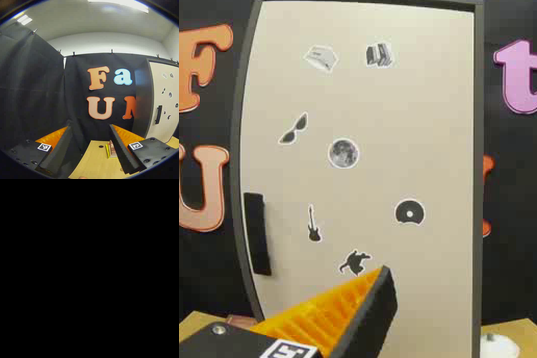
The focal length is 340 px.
dist the black handle seen at 256,233 to the cabinet seen at 362,183: 7.4 inches
viewer distance to the cabinet seen at 362,183: 20.0 inches
the spot at 255,195 depth (from camera): 19.1 inches
camera-to-black handle seen at 256,233 distance: 19.3 inches
estimated depth of the spot at 247,209: 19.3 inches
farther item, the spot at 250,319 vs the spot at 278,79: the spot at 250,319
camera depth of the spot at 480,95: 19.1 inches
